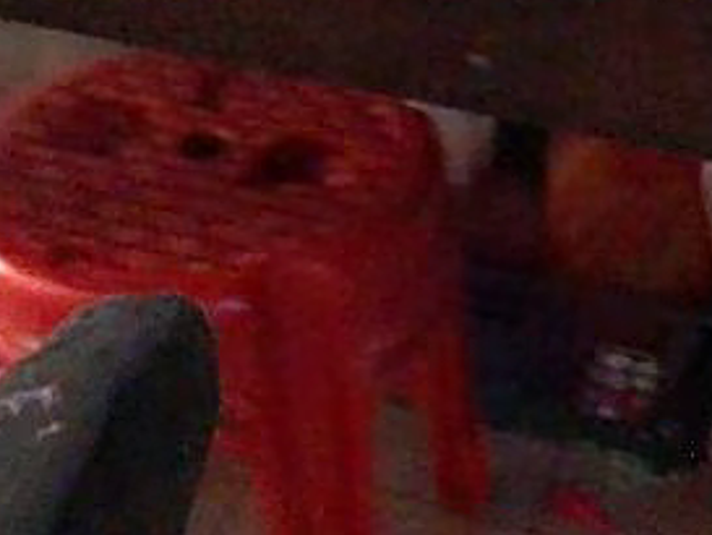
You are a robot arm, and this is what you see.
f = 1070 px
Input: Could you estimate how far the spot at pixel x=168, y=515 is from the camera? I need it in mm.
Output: 85 mm.
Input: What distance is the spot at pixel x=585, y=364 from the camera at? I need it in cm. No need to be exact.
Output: 95 cm.
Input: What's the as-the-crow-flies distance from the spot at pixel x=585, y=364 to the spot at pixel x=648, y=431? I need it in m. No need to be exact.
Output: 0.09 m.
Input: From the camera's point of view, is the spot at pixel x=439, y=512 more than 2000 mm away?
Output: Nope.
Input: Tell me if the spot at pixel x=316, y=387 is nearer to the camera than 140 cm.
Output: Yep.
